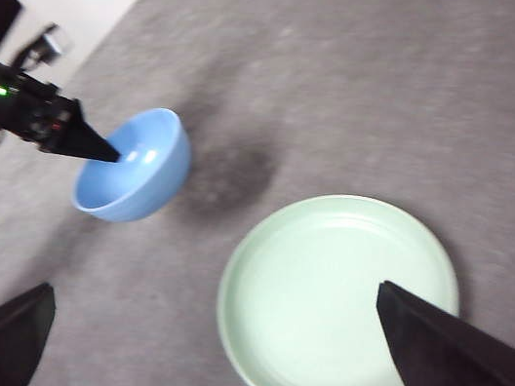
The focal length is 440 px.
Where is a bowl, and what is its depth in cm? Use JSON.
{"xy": [138, 168], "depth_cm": 51.0}
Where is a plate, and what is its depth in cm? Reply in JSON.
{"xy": [334, 304], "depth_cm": 39.5}
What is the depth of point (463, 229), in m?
0.388
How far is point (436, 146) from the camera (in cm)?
44.4
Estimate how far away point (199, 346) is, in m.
0.430
